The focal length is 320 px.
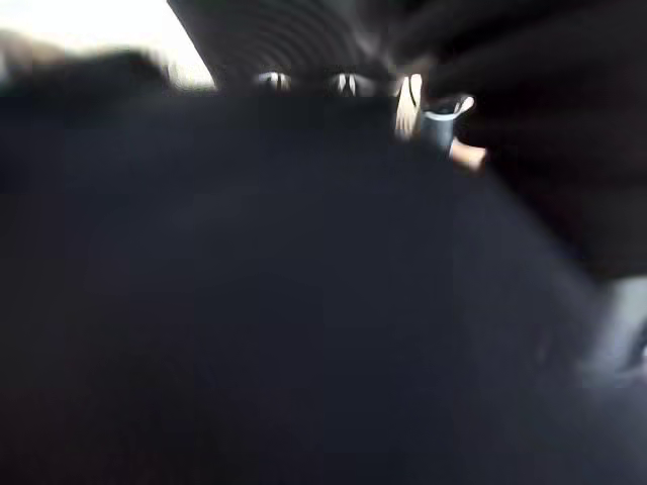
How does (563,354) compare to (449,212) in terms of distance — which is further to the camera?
(449,212)

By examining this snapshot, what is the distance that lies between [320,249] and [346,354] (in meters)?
0.035

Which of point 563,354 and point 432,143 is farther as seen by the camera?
point 432,143

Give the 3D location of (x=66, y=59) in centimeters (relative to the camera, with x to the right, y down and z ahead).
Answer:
(-13.5, -10.3, 16.1)

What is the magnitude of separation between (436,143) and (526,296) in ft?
0.210

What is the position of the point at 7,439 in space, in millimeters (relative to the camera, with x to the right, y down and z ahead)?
(-64, 35, 61)

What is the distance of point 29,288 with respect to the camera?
0.087 m

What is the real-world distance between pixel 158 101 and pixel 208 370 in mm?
111

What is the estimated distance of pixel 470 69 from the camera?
9.8 cm

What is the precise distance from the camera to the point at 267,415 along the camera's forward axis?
72mm

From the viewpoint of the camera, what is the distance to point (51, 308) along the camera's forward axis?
3.35 inches

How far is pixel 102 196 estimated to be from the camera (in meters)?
0.108

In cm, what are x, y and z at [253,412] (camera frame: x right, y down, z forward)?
(-1.7, 3.5, 7.2)

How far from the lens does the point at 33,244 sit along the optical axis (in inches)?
3.75

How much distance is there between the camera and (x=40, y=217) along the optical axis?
0.101 meters

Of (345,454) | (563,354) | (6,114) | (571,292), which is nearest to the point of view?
(345,454)

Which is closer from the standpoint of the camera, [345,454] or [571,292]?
[345,454]

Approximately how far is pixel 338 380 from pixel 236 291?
1.57 inches

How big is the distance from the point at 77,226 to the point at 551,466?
13.9cm

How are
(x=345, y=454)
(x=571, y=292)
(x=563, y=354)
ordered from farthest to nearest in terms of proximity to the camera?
(x=571, y=292)
(x=563, y=354)
(x=345, y=454)

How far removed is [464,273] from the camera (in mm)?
99

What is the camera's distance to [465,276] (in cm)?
9.8

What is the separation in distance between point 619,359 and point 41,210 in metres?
0.186
